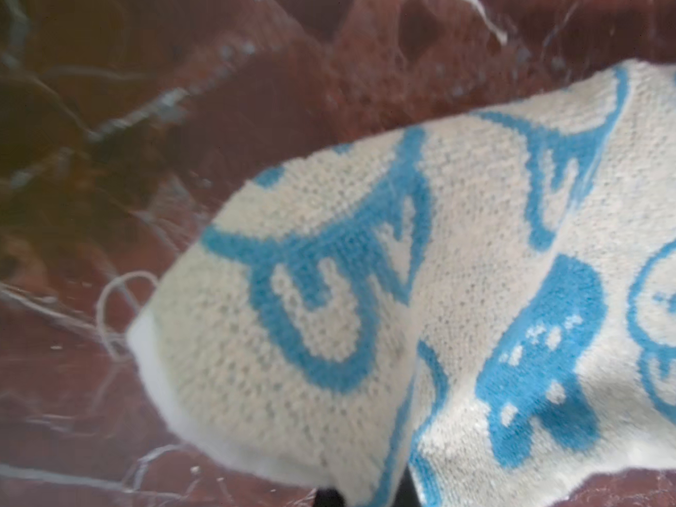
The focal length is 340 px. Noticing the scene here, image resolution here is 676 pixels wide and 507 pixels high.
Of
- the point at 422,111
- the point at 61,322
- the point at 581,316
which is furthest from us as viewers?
the point at 61,322

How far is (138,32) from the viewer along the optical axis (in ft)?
0.415

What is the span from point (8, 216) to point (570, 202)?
0.207 m

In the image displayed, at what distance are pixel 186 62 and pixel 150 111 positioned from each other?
22 millimetres

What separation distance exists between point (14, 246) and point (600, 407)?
0.755 ft

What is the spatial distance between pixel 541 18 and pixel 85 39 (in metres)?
0.154

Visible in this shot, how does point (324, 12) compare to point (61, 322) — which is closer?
point (324, 12)

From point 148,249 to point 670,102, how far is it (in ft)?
0.578

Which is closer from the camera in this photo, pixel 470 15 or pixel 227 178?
pixel 470 15

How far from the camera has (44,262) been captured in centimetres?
16.0

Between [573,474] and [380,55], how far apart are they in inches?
5.51

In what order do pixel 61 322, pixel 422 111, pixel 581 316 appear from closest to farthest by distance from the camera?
pixel 581 316
pixel 422 111
pixel 61 322

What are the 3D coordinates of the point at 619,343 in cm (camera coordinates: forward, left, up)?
(9.8, -8.6, -2.6)

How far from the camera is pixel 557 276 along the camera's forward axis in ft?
0.298

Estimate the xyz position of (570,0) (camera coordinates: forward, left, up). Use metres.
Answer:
(0.101, -0.072, 0.073)

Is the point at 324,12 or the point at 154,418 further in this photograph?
the point at 154,418

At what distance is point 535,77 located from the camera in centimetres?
10.8

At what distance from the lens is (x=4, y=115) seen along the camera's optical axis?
0.471 ft

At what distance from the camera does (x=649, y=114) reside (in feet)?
0.252

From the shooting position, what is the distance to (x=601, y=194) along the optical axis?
0.276ft

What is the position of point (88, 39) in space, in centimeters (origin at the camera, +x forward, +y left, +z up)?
(13.0, 8.7, 7.0)

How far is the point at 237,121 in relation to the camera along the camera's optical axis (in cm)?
12.9

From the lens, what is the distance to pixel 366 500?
6.3 centimetres
